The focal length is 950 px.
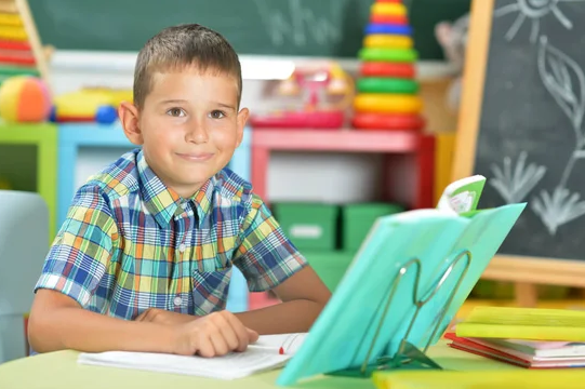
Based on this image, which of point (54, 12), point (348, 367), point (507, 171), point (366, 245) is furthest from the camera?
point (54, 12)

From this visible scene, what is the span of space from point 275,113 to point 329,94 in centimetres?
43

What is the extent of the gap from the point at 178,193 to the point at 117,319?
37cm

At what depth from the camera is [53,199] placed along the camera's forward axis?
2904mm

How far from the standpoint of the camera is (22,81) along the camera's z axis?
2.77 meters

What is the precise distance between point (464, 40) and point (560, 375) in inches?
97.2

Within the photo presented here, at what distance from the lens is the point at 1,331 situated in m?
1.31

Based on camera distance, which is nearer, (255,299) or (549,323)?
(549,323)

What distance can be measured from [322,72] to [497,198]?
836 mm

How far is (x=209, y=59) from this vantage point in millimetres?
1314

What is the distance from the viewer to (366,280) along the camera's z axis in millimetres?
750

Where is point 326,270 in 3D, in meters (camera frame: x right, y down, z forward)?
(0.10, 0.24, 2.97)

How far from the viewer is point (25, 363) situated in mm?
894

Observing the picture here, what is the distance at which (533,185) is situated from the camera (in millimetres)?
2776

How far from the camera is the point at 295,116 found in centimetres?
306

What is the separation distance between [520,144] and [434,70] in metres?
0.74

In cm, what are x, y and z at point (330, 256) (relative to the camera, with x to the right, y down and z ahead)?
(12, 20, 298)

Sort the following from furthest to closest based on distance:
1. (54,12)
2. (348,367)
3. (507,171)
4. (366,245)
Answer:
(54,12), (507,171), (348,367), (366,245)

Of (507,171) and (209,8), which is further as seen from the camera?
(209,8)

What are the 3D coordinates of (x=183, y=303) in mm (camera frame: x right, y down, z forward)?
(-162, 161, 1405)

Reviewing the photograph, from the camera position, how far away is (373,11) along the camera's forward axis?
316cm

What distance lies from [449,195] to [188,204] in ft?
2.08
